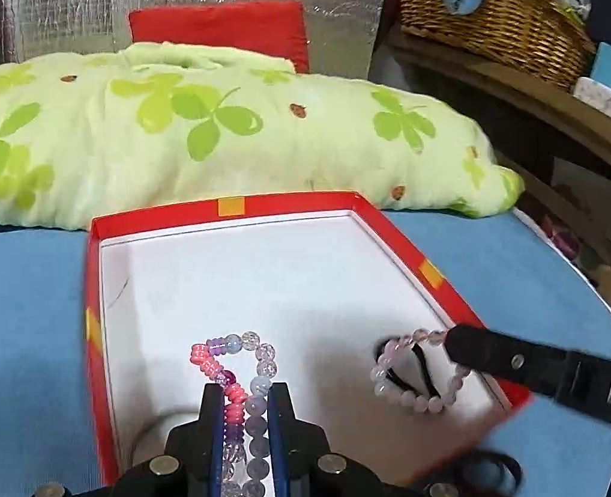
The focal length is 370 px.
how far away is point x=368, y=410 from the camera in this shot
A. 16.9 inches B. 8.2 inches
B
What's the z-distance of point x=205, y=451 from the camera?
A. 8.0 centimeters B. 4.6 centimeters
A
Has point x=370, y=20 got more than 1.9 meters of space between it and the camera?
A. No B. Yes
A
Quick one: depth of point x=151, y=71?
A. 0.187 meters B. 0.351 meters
B
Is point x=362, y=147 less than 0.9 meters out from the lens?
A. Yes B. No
A
